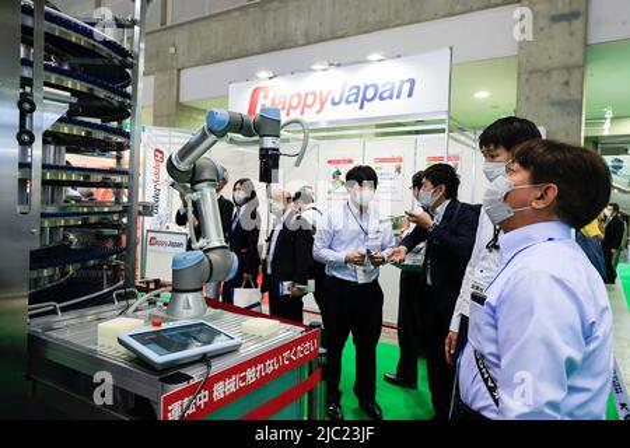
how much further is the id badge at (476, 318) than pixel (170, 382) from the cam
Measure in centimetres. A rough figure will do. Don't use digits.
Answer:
twenty-three centimetres
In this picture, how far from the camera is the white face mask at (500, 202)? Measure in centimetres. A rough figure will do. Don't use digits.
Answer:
one hundred fifty-two centimetres
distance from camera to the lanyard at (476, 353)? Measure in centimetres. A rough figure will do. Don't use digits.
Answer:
one hundred forty-two centimetres
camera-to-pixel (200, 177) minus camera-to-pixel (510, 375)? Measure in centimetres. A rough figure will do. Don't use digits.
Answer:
sixty-one centimetres
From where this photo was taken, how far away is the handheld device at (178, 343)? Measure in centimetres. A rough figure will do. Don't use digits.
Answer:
one hundred forty centimetres
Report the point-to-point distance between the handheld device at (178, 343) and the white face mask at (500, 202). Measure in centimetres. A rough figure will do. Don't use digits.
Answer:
ninety-three centimetres
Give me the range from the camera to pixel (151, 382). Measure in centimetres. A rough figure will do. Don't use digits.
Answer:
one hundred twenty-eight centimetres
